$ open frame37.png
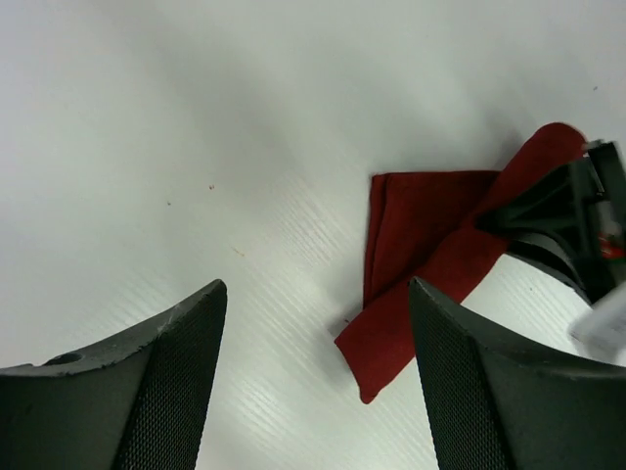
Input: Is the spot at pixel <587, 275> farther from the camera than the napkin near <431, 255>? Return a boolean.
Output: false
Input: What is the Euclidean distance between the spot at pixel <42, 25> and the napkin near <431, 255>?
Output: roughly 30.2 centimetres
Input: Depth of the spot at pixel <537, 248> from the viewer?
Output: roughly 26.7 centimetres
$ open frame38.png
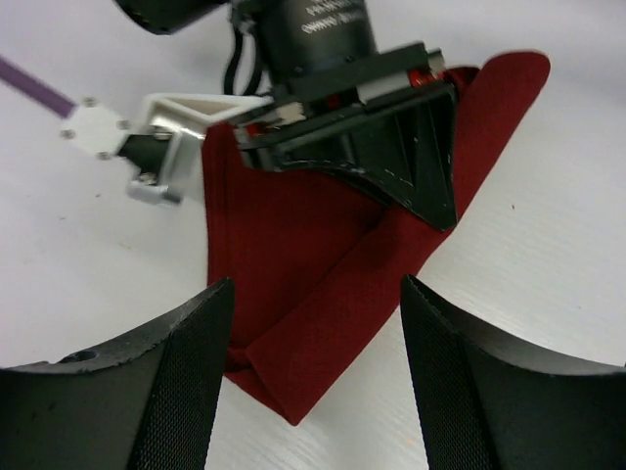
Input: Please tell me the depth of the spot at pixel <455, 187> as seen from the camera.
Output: roughly 22.9 centimetres
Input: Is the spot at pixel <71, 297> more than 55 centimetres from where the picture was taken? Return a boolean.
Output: false
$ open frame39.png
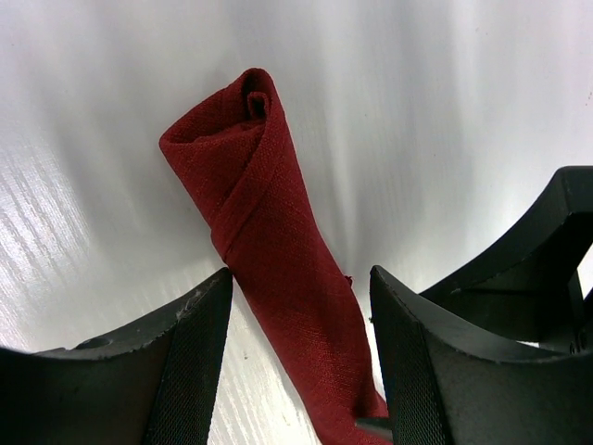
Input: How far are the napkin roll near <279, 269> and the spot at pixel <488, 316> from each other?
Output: roughly 9.7 centimetres
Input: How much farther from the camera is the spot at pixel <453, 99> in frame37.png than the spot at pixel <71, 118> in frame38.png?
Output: 18.8 centimetres
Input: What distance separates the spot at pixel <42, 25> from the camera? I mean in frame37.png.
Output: roughly 22.9 centimetres
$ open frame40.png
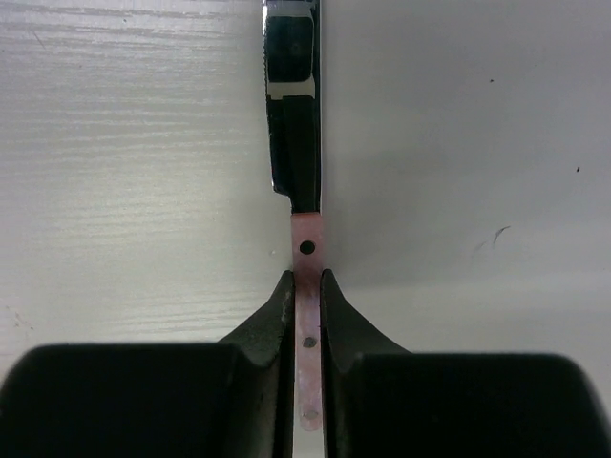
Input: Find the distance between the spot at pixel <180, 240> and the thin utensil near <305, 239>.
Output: roughly 4.7 centimetres
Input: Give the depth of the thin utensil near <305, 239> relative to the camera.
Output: roughly 14.0 centimetres
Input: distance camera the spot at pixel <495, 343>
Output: roughly 18.2 centimetres
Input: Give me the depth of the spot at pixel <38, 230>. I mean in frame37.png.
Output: roughly 22.8 centimetres
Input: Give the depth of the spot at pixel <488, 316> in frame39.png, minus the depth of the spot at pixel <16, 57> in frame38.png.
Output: -16.6 centimetres
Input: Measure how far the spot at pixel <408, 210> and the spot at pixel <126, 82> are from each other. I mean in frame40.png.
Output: roughly 10.7 centimetres
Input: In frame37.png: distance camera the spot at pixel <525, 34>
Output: roughly 34.6 centimetres
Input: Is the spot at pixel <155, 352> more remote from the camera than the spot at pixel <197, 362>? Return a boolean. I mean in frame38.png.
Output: false
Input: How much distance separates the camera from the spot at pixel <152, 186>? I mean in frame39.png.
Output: roughly 14.0 centimetres
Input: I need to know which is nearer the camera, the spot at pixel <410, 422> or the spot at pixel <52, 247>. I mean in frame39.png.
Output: the spot at pixel <410, 422>
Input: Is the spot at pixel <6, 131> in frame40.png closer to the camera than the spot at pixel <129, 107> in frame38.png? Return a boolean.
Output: true
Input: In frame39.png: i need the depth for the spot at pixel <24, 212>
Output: roughly 12.3 centimetres
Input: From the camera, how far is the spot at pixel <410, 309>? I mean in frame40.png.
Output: roughly 16.8 centimetres
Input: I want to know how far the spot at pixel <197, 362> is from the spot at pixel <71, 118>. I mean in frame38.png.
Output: roughly 9.7 centimetres
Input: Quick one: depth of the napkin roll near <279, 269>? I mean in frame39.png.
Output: roughly 14.2 centimetres
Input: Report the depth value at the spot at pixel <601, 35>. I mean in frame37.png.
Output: roughly 37.5 centimetres
